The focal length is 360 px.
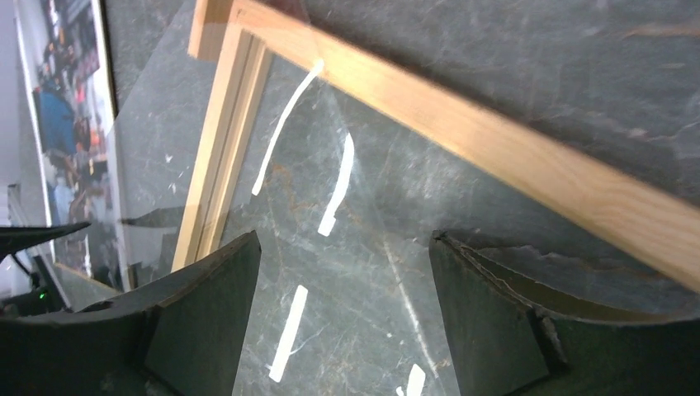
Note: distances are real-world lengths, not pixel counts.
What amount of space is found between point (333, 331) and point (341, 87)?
0.129 meters

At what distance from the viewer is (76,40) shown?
380 millimetres

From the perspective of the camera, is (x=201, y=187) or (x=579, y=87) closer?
(x=579, y=87)

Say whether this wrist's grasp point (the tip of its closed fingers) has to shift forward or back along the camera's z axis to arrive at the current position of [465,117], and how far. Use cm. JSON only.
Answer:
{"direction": "back", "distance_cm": 2.7}

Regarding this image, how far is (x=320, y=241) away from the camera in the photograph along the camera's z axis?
196 mm

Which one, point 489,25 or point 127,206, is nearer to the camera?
point 489,25

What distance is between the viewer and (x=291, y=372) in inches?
8.83

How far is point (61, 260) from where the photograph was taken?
0.521 meters

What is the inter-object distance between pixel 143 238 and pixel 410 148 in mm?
296

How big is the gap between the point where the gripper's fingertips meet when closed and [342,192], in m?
0.039

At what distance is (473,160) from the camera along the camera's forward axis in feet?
0.417

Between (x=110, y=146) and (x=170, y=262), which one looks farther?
(x=110, y=146)

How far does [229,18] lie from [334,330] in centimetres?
18.1

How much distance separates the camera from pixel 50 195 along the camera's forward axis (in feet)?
1.674

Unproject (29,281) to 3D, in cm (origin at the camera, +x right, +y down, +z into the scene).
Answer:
(-53.8, 13.9, 59.7)

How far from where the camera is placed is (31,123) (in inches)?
21.43

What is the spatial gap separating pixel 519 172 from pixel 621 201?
0.092 ft

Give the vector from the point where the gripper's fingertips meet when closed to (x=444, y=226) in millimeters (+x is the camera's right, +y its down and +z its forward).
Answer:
(42, -5, 1)

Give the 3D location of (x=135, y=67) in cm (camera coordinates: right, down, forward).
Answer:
(-18.6, -11.6, 31.0)

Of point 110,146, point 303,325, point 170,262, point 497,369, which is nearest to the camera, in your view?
point 497,369

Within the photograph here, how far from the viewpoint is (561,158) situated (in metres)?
0.106

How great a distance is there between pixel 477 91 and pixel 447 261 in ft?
0.216

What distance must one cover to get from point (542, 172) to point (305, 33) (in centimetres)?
11.7

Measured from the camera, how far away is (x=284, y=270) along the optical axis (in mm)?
218

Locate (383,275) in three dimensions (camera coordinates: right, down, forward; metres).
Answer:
(0.017, 0.037, 0.173)

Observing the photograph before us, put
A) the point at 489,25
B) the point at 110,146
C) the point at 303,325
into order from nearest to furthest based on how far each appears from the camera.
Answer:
the point at 489,25
the point at 303,325
the point at 110,146

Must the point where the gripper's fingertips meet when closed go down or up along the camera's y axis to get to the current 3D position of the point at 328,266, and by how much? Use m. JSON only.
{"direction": "down", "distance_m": 0.020}
